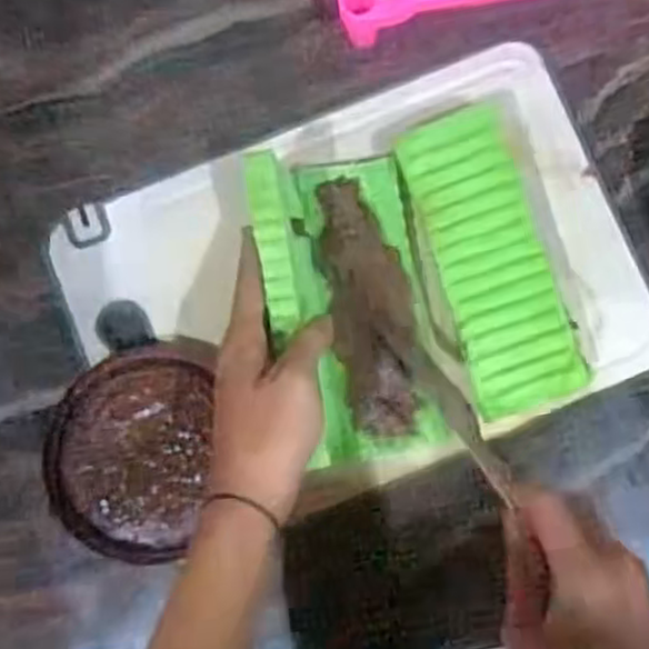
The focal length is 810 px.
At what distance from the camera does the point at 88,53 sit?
22.63 inches

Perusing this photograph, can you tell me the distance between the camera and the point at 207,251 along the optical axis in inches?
21.47

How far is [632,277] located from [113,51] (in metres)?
0.390

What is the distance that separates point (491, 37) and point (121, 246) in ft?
0.956

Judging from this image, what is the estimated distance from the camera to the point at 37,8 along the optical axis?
1.840ft

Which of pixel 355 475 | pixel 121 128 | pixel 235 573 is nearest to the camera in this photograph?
pixel 235 573

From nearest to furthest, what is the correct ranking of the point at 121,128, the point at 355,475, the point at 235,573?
the point at 235,573, the point at 355,475, the point at 121,128

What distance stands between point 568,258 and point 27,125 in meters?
0.377

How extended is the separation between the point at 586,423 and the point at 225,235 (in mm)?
266

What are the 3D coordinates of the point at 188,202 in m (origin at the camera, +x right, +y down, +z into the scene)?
(-0.089, -0.081, 0.544)

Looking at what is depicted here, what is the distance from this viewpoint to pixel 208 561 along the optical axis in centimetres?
37.7

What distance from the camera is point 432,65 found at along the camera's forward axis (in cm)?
56.3

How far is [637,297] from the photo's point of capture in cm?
51.8

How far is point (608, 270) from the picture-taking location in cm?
52.4

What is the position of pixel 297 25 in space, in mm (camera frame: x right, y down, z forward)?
(-19, -217, 584)

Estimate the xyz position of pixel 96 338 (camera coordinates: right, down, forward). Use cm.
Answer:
(-14.7, 0.8, 54.3)

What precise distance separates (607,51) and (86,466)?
0.441 metres

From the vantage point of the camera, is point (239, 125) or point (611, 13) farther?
point (239, 125)

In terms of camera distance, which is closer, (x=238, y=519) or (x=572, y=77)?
(x=238, y=519)

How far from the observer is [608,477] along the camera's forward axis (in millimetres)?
507

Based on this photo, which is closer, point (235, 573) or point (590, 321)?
point (235, 573)

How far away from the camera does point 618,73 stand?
21.28 inches

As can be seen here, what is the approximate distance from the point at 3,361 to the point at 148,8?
0.868ft
